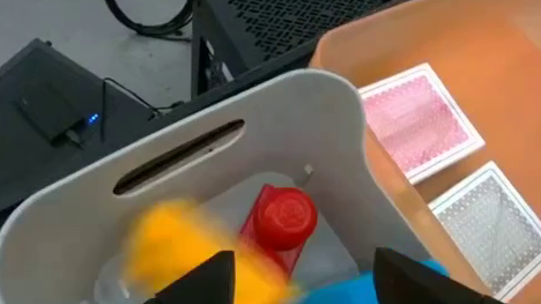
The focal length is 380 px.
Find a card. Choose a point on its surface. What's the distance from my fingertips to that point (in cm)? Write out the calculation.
Where the fingertips would meet: pixel (302, 261), depth ≈ 11.0 cm
Card: pixel (504, 239), depth ≈ 20.9 cm
Forward = object depth - fingertip depth = 20.9 - 11.0 = 9.9 cm
Right of the fingertips ≈ 12.3 cm
Down from the fingertips ≈ 0.6 cm
Total distance = √(forward² + right² + down²) = √(9.9² + 12.3² + 0.6²) = 15.8 cm
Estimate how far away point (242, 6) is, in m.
0.60
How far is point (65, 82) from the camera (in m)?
0.59
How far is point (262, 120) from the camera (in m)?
0.16
